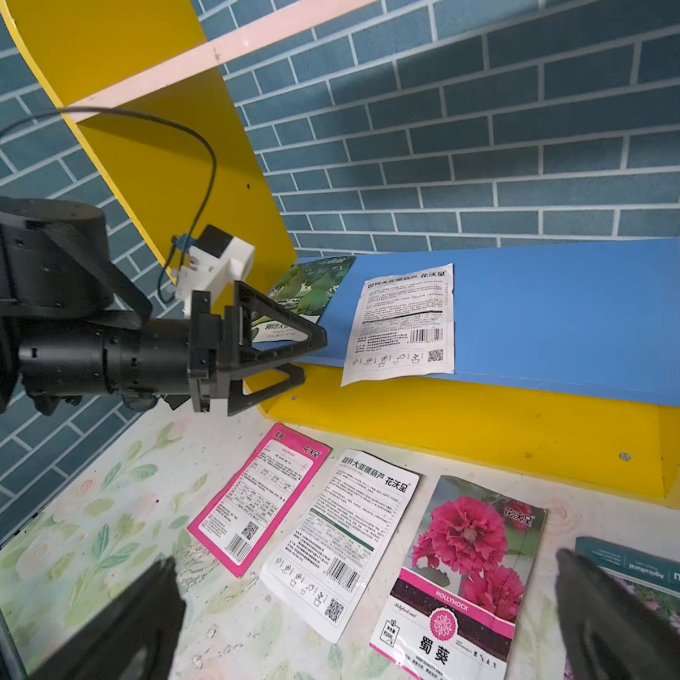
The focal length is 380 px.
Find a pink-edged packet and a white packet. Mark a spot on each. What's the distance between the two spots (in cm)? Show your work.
Pink-edged packet: at (237, 522), depth ~ 48.0 cm
White packet: at (320, 568), depth ~ 40.8 cm
Difference in the image plane ~ 11.3 cm
Depth difference = 48.0 - 40.8 = 7.2 cm
Straight-line distance = sqrt(difference in the image plane**2 + depth difference**2) = sqrt(11.3**2 + 7.2**2) = 13.4 cm
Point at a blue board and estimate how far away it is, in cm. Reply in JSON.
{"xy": [573, 317], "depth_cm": 35.6}
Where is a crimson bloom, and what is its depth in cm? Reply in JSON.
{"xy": [494, 591], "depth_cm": 34.9}
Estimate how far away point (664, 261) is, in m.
0.37
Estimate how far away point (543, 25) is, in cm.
41.5
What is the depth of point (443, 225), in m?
0.64
